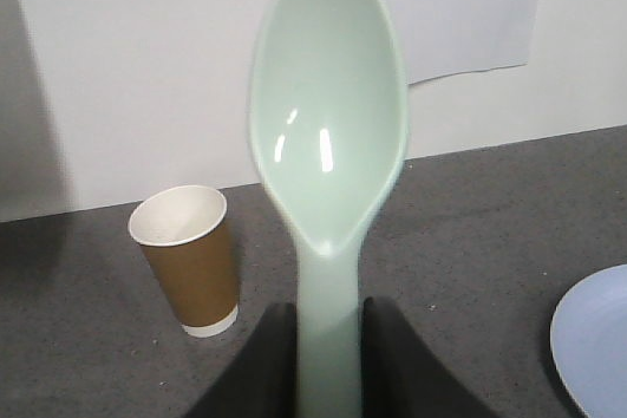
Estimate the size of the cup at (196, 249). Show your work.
Physical size ≈ 14.4 cm
Endpoints: (164, 192), (236, 319)
Apparent size = √((236 - 164)² + (319 - 192)²) = 146 px
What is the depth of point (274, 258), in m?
0.659
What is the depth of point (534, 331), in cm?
53.2
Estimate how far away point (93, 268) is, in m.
0.681
